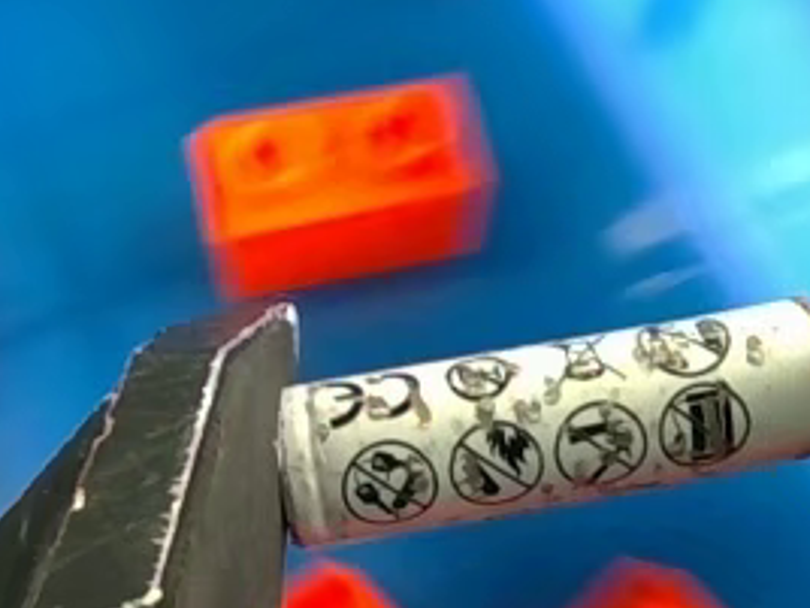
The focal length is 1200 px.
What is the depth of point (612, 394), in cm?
10.1
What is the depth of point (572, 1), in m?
0.176
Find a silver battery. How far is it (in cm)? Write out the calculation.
Location: (524, 431)
Edges: (546, 342), (573, 500)
Apparent span = sqrt((573 - 546)**2 + (500 - 342)**2) = 160 px
True span ~ 1.4 cm
Depth = focal length * true span / apparent span = 1200 * 1.4 / 160 = 10.5 cm
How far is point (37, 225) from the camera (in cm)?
15.2
